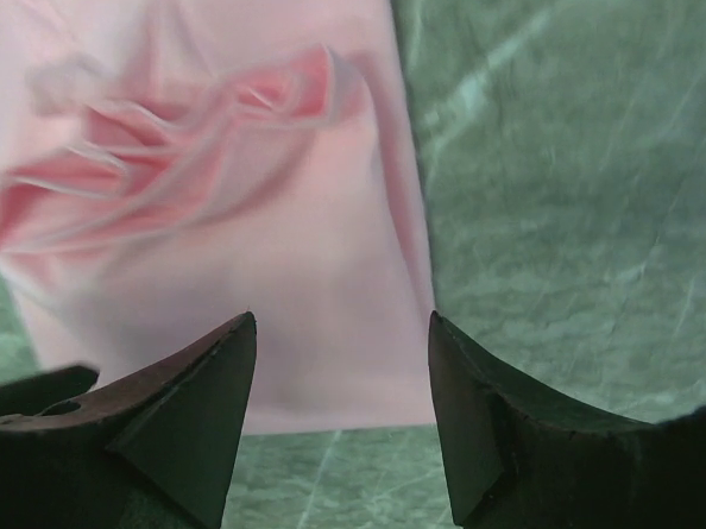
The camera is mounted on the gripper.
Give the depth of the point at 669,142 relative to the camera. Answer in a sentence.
The point at 669,142 sits about 182 millimetres away.

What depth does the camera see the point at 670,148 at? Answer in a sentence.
Its depth is about 183 millimetres.

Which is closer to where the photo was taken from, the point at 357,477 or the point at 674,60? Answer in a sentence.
The point at 674,60 is nearer.

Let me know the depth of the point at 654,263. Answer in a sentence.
That's 198 millimetres.

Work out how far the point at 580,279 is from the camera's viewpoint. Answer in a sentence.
I'd estimate 207 millimetres.

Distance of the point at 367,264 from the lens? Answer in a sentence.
It's roughly 224 millimetres from the lens.

